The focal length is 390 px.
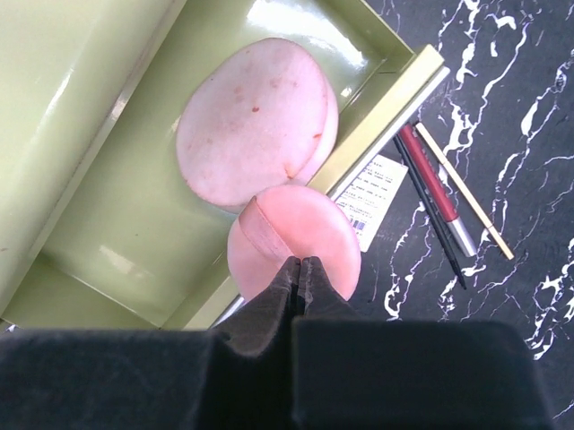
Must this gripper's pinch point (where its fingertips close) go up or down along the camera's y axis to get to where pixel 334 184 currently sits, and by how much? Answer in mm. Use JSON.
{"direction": "up", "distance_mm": 33}

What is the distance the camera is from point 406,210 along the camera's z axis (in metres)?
0.328

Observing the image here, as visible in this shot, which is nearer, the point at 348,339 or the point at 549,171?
the point at 348,339

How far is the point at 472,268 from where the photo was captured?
344mm

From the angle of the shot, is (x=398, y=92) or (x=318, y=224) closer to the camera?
(x=318, y=224)

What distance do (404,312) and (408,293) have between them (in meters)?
0.020

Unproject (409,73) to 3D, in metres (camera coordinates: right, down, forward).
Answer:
(0.054, -0.062, 0.166)

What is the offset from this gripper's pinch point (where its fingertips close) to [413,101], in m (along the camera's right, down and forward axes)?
(0.051, -0.070, 0.022)

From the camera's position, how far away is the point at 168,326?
10.05 inches

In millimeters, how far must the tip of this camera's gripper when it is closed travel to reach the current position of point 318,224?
17

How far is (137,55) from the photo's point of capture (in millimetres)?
138

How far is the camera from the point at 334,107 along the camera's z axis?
0.174 m

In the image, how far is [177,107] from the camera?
22.8 cm

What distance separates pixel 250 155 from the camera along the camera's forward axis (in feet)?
0.589

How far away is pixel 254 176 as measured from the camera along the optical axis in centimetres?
17.9

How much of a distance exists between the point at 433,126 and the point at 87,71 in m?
0.253

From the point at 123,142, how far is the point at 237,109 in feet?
0.283

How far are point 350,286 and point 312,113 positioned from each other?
0.250 ft

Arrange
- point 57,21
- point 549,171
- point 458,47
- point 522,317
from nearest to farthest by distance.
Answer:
point 57,21, point 458,47, point 549,171, point 522,317

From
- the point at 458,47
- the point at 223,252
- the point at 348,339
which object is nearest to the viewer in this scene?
the point at 348,339

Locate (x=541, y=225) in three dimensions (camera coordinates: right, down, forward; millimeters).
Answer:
(228, 9, 328)

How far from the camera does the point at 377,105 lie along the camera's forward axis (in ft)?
0.560

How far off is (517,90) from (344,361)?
335 millimetres

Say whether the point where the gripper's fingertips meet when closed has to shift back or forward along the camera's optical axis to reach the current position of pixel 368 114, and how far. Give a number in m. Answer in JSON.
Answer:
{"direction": "forward", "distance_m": 0.024}

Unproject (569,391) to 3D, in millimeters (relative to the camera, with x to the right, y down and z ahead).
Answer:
(303, 191, 387)

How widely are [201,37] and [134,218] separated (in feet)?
0.375
